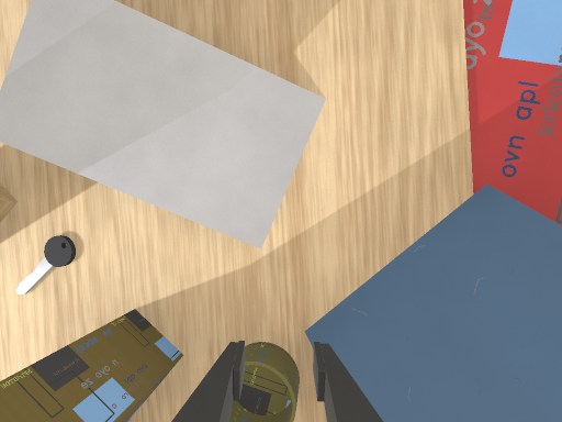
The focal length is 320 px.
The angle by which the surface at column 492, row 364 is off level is 46 degrees.
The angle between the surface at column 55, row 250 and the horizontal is 0 degrees.
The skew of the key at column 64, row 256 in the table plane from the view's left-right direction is 51 degrees.
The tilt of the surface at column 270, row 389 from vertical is 90 degrees.
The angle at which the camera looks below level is 81 degrees.
